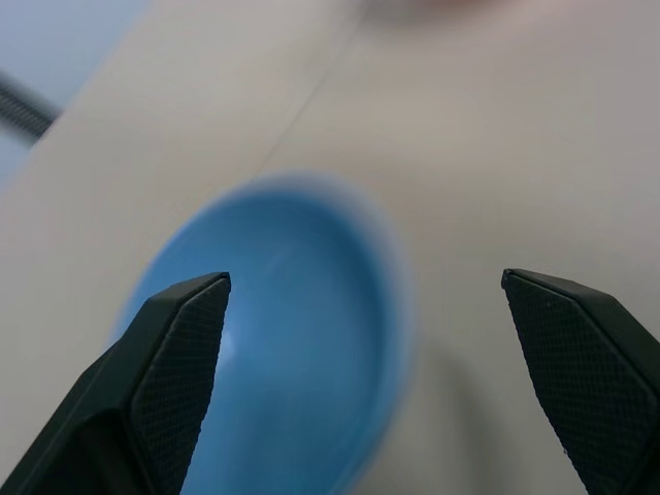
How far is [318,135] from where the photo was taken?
0.281 m

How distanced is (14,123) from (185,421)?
31.32 inches

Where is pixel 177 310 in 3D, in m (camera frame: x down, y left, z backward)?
(0.011, 0.027, -0.073)

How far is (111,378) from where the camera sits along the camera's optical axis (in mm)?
59

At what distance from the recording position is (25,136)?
67.0cm

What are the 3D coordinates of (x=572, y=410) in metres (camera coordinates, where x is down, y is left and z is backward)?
(0.030, -0.045, -0.075)

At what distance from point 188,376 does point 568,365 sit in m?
0.071

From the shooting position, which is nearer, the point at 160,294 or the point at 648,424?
the point at 648,424

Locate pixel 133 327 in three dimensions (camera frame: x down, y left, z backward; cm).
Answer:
(1.3, 3.3, -6.9)

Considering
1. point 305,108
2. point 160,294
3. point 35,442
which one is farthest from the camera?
point 305,108

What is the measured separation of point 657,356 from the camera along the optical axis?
6.1cm

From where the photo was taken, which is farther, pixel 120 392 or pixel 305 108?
pixel 305 108

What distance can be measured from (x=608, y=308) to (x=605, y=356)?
10mm

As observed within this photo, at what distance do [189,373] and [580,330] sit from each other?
71mm

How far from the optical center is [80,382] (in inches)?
2.39

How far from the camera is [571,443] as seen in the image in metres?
0.076

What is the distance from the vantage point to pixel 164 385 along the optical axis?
0.212 feet

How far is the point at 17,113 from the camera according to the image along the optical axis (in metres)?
0.651

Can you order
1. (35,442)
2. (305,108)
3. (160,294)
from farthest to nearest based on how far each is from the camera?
(305,108) → (160,294) → (35,442)

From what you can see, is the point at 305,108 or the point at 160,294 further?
the point at 305,108

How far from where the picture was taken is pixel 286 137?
297 mm
